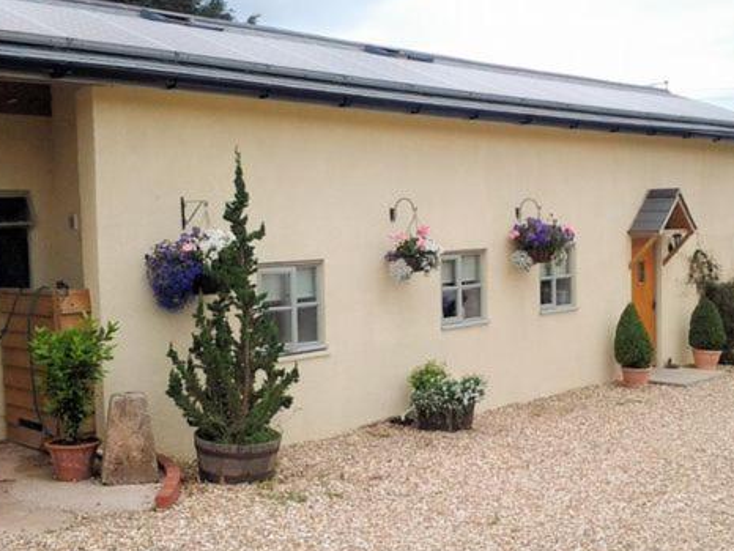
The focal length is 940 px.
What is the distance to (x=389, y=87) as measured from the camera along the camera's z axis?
33.2 feet

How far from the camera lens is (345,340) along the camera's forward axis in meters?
9.64

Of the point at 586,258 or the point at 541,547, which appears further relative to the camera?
the point at 586,258

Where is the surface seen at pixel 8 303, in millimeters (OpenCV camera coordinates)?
(-3131, 240, 8088)

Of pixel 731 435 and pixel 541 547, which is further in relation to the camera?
pixel 731 435

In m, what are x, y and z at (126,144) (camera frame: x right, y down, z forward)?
(-1.99, -1.09, 7.72)

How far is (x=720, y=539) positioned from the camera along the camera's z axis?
656cm

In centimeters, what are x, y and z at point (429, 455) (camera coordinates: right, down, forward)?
(59, 170, 884)

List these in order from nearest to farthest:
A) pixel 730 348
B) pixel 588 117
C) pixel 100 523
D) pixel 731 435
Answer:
pixel 100 523 < pixel 731 435 < pixel 588 117 < pixel 730 348

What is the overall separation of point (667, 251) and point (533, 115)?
4.14m

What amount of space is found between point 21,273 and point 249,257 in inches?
93.4

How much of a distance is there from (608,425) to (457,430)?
5.80 feet

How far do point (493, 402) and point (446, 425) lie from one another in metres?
1.66

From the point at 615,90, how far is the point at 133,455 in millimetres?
13484

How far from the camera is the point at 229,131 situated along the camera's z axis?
8.56 meters

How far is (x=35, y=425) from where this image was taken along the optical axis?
309 inches

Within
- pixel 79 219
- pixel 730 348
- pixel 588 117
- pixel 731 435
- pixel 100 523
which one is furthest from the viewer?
pixel 730 348

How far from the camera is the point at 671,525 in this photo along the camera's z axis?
6861 mm

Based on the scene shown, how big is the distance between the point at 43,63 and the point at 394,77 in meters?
4.91

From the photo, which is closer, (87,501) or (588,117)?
(87,501)

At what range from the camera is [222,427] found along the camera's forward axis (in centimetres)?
739

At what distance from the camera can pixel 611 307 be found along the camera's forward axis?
13.4 m

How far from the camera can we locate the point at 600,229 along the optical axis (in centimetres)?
1320
